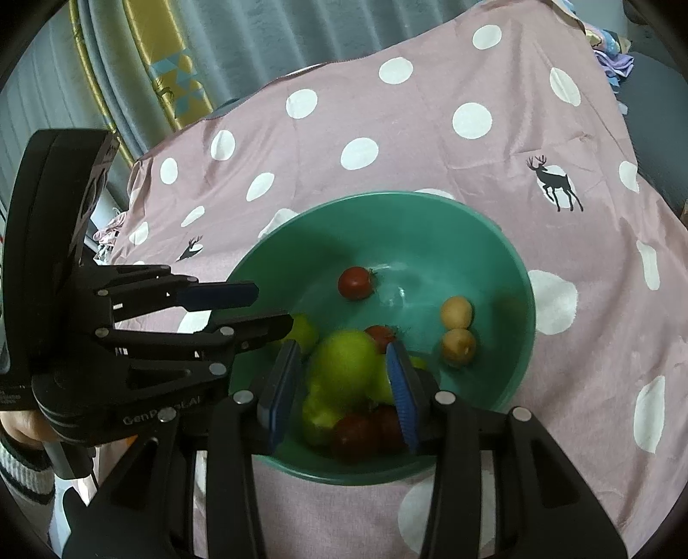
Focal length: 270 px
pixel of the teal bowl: (387, 196)
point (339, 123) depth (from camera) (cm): 43.5
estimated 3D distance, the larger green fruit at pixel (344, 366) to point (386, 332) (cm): 5.2
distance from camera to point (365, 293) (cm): 23.4
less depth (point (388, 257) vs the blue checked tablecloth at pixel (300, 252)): Blue checked tablecloth not visible
